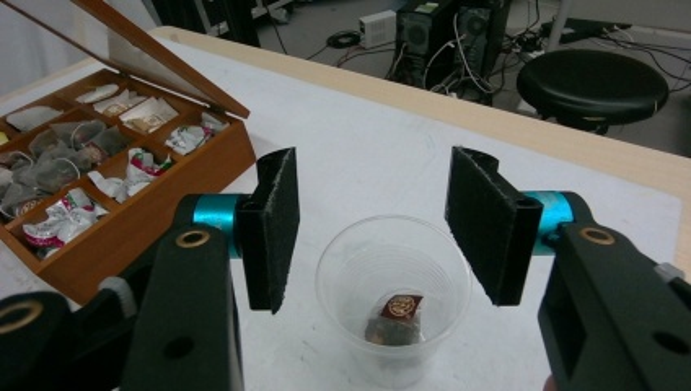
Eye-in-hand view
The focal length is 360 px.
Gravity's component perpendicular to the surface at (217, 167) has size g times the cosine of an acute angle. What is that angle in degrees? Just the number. 89
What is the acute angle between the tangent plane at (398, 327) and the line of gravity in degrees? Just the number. 47
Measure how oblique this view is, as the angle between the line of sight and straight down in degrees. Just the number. 44
